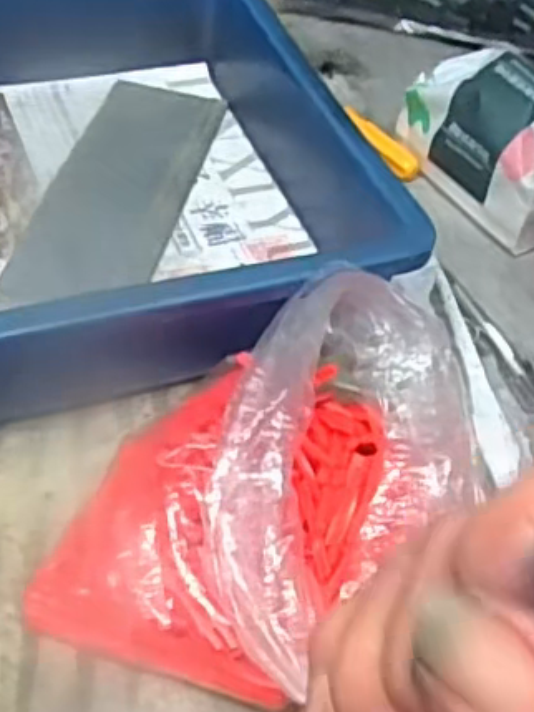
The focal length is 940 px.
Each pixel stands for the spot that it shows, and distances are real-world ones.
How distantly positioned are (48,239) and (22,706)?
0.817 feet

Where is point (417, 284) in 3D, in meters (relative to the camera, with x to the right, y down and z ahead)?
(0.085, -0.040, 0.531)

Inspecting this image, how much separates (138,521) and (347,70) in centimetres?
42.4

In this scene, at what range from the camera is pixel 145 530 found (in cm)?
35.9

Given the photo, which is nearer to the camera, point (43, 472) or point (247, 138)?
point (43, 472)

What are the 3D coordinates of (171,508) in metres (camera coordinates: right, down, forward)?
(-0.036, 0.058, 0.356)

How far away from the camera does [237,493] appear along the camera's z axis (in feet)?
1.107

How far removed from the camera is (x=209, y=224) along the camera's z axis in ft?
1.762

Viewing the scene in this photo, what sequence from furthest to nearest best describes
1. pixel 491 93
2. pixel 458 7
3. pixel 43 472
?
1. pixel 458 7
2. pixel 491 93
3. pixel 43 472

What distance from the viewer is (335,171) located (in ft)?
1.640

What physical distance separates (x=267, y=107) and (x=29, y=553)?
0.299 metres

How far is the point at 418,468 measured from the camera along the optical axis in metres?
0.384

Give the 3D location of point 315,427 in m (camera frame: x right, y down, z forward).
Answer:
(0.022, 0.032, 0.425)

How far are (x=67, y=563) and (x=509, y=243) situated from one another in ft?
1.088

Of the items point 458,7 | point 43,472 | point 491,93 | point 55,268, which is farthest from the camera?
point 458,7

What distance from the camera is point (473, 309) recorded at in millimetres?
524

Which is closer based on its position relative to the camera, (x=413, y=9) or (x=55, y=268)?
(x=55, y=268)

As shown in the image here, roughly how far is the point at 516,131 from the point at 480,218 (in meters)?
0.056

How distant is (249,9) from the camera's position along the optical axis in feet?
1.856

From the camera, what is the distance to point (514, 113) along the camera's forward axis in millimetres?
548

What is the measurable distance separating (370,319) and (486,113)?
0.209 meters

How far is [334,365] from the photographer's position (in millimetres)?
419

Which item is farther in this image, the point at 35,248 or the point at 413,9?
the point at 413,9
